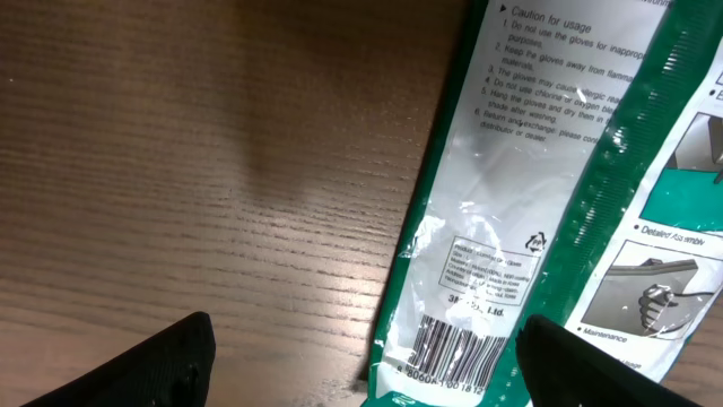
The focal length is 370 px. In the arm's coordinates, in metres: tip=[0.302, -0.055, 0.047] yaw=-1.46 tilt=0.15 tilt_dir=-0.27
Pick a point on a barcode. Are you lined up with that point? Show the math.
Barcode: at (455, 356)
Where the gripper would land: (354, 242)
Gap right in the picture ≈ 0.043 m
Gap up in the picture ≈ -0.050 m
Picture right, in the arm's axes = (cos(yaw), sin(yaw)) = (cos(-1.46), sin(-1.46)) = (0.111, -0.994)
Picture up, in the arm's axes = (-sin(yaw), cos(yaw)) = (0.994, 0.111)
Move = gap right * picture right + gap up * picture up = 0.043 * (0.111, -0.994) + (-0.050) * (0.994, 0.111) = (-0.045, -0.048) m
Goal = tip + move = (0.302, -0.055) + (-0.045, -0.048) = (0.257, -0.103) m
Length of the move = sqrt((-0.045)^2 + (-0.048)^2) = 0.066 m
Lined up (within 0.02 m)? 0.066 >= 0.02, so no
